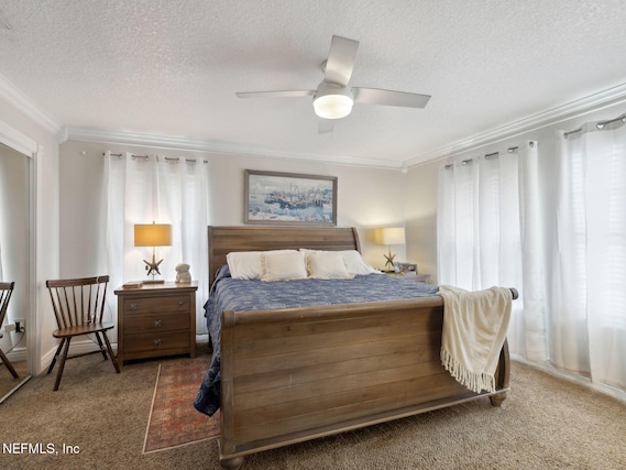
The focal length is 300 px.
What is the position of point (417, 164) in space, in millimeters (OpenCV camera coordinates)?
(1565, -1058, 4519)

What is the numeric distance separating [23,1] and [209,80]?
1011mm

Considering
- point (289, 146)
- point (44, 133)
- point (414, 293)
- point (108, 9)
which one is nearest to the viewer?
point (108, 9)

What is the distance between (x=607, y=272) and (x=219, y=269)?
144 inches

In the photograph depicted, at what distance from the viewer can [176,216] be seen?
353 cm

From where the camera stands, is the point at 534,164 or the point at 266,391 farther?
the point at 534,164

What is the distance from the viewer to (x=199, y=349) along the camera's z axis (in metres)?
3.30

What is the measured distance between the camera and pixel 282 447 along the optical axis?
1.77 m

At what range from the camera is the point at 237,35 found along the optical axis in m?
1.73

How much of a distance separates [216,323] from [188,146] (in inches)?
89.1

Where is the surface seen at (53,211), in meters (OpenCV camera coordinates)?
(-2.66, -0.24, 3.05)

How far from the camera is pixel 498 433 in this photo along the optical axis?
74.8 inches

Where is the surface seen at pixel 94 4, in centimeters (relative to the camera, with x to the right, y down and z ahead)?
(-110, -116, 150)

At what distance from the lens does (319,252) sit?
3667 millimetres

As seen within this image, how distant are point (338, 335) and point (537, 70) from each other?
2286 millimetres

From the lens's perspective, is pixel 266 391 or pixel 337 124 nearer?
pixel 266 391

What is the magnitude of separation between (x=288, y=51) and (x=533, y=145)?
2.56 m

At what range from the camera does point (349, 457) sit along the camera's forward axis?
168cm

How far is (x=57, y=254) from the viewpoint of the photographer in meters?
3.14

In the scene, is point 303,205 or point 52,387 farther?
point 303,205

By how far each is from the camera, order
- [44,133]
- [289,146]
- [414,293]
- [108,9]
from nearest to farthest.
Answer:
[108,9] < [414,293] < [44,133] < [289,146]

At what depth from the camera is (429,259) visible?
14.0ft

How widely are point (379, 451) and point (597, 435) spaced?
141 cm
